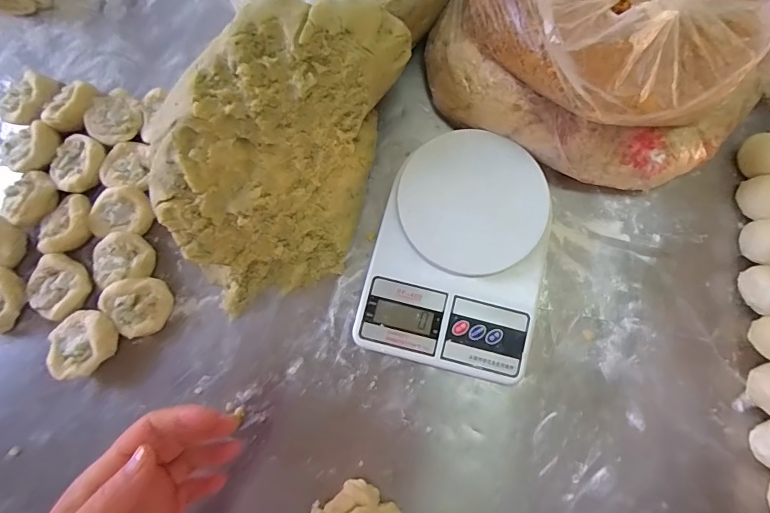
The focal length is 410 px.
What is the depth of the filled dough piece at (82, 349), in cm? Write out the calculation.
Edges: (49, 345), (118, 345)
True size ≈ 5.9 cm
Size in pixels = 118 - 49 = 69 px
Depth = focal length * true size / size in pixels = 410 * 5.9 / 69 = 35.1 cm
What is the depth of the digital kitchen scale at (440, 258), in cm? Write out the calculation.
Edges: (494, 134), (433, 367)
True size ≈ 22.4 cm
Size in pixels = sqrt((494 - 433)^2 + (367 - 134)^2) = 241 px
Depth = focal length * true size / size in pixels = 410 * 22.4 / 241 = 38.1 cm
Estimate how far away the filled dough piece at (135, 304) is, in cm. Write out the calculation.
Edges: (97, 307), (174, 307)
True size ≈ 6.7 cm
Size in pixels = 174 - 97 = 77 px
Depth = focal length * true size / size in pixels = 410 * 6.7 / 77 = 35.7 cm
